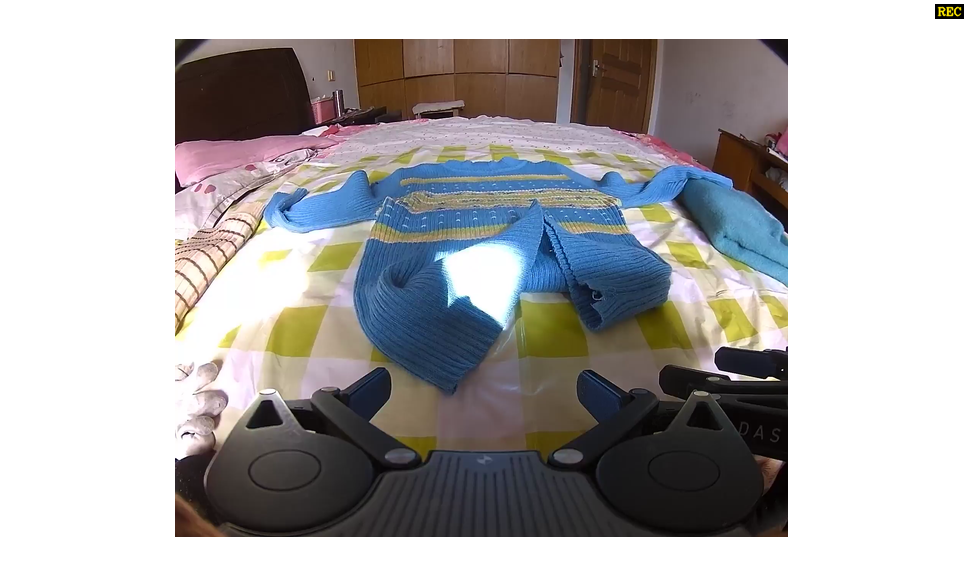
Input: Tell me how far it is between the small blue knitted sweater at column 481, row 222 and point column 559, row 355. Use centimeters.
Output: 19.0 cm
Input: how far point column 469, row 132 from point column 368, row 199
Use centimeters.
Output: 65.2 cm
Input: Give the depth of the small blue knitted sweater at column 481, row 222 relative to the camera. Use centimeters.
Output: 32.5 cm
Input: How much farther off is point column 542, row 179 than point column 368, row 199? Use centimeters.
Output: 8.2 cm
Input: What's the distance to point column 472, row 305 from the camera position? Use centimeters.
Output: 21.9 cm
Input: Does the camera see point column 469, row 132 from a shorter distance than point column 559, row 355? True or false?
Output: false
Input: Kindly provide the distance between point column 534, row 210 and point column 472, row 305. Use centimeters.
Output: 12.0 cm
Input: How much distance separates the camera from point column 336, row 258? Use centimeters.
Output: 30.0 cm
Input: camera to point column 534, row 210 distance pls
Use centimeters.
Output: 26.7 cm
